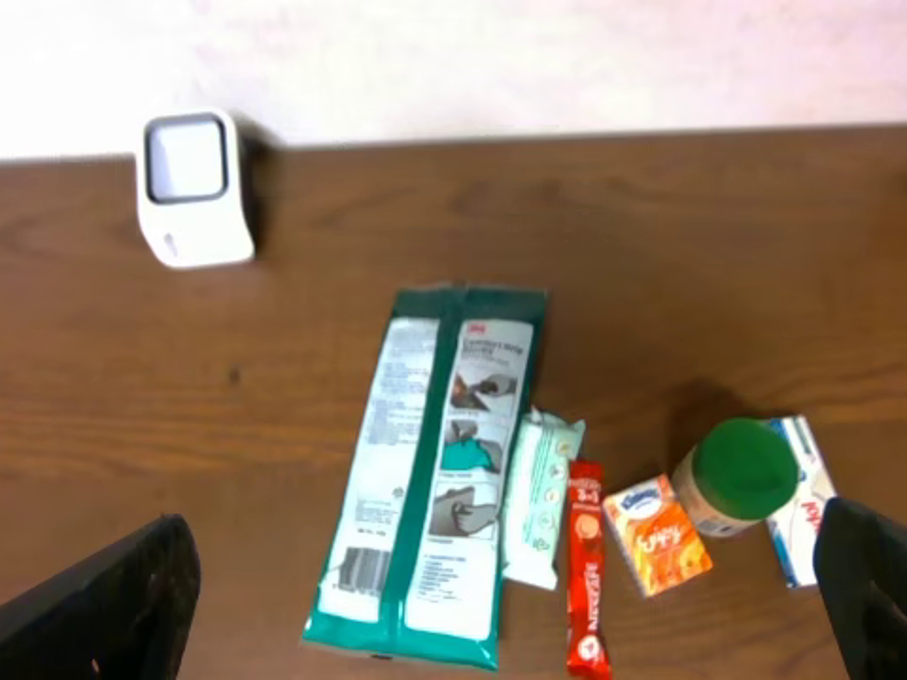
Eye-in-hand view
### I'm curious, is the green-lidded bottle wider than 11 cm? Yes or no?
no

### In the photo, does the green-lidded bottle lie right or left of the red sachet?
right

### Which way across the photo must the pale green packet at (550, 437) be dragged so that it reaches the green-lidded bottle? Answer right or left.
right

